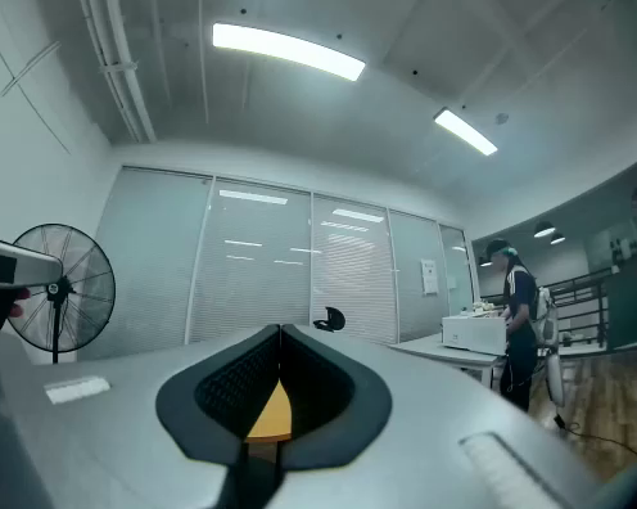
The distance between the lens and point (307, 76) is 1.61 m.
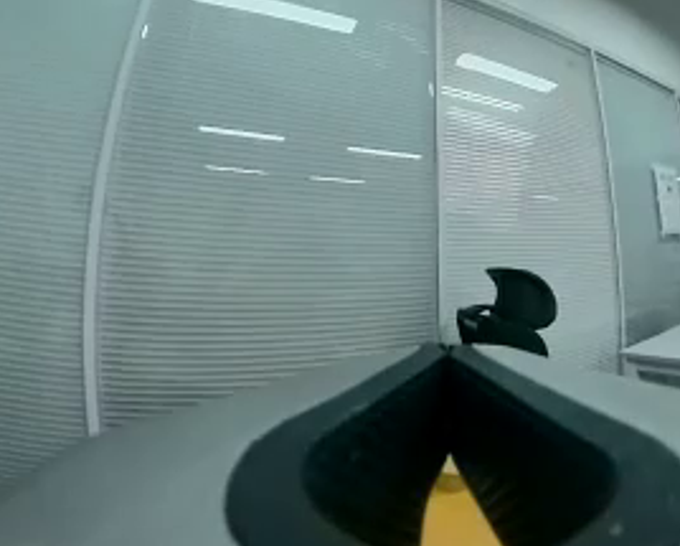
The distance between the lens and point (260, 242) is 1.15 m.
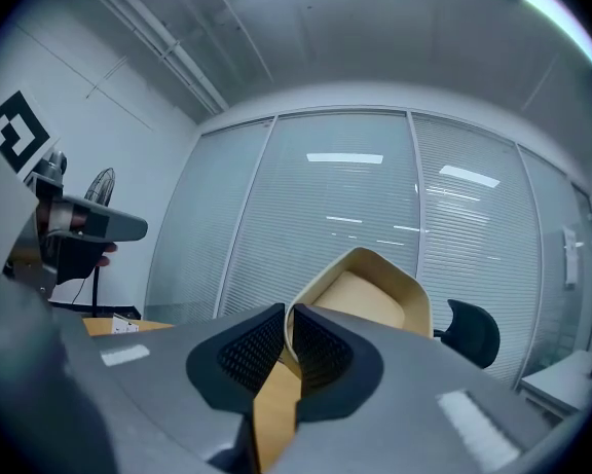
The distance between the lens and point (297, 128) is 1.01 m.
